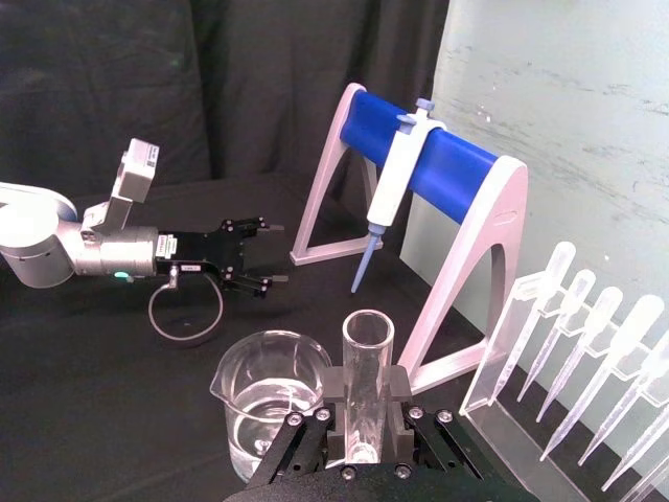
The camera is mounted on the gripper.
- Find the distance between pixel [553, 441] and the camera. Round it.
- 38 centimeters.
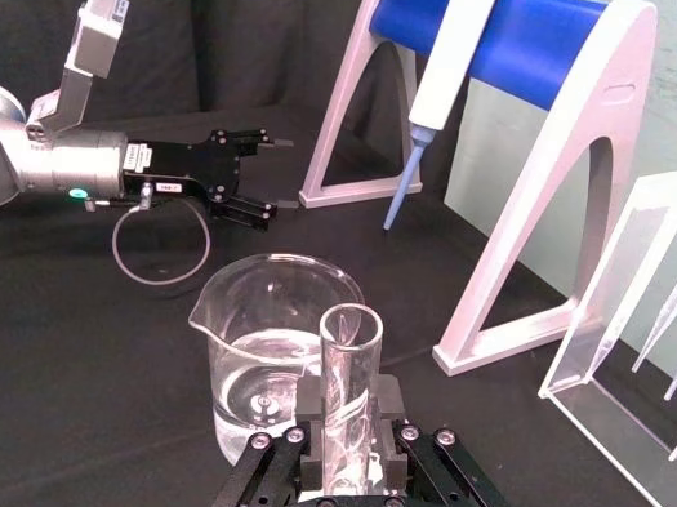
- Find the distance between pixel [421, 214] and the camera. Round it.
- 63 centimeters.
